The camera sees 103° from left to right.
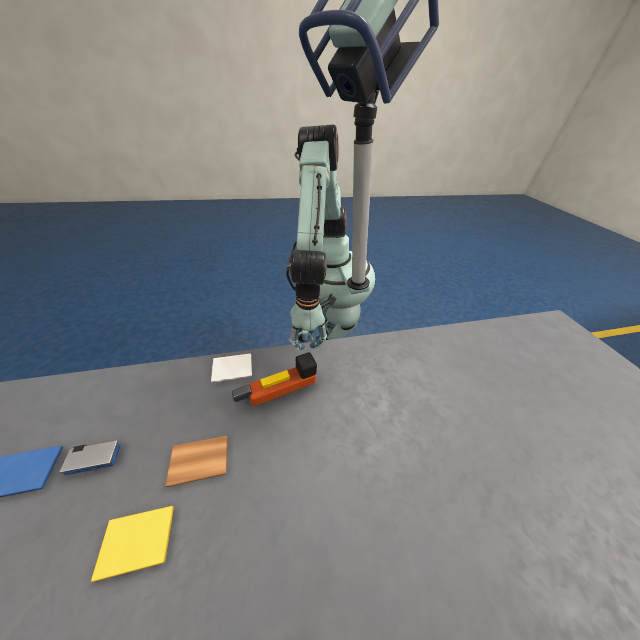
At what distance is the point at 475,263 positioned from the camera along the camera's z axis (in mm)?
3144

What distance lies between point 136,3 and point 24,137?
2.222m

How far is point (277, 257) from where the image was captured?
299.7 centimetres

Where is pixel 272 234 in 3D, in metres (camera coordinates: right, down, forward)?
(-0.649, -1.167, 3.434)

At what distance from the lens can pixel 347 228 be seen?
12.160ft

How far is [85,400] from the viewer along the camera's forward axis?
703 millimetres

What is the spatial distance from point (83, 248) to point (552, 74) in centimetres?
736.4

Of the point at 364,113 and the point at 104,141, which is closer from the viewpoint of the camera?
the point at 364,113

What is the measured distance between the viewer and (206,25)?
3.006m

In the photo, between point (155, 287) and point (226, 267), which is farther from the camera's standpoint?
point (226, 267)

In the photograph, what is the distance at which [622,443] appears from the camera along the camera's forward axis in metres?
0.694

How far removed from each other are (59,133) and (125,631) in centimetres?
525.4

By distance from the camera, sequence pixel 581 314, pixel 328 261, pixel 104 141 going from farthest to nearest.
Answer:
pixel 104 141
pixel 581 314
pixel 328 261

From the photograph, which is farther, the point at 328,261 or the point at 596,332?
the point at 596,332

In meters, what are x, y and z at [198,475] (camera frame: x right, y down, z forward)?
(-0.280, 0.358, 0.579)

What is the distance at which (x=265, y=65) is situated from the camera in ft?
10.947

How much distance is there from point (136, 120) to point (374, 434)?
4.874m

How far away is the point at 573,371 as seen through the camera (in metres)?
0.870

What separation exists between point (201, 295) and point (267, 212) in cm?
218.1

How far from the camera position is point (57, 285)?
94.64 inches

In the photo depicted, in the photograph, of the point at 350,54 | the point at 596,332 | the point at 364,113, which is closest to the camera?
the point at 350,54

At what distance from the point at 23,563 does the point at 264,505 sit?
441 millimetres

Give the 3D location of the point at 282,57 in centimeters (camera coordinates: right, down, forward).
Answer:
(-49.5, -346.5, 332.0)
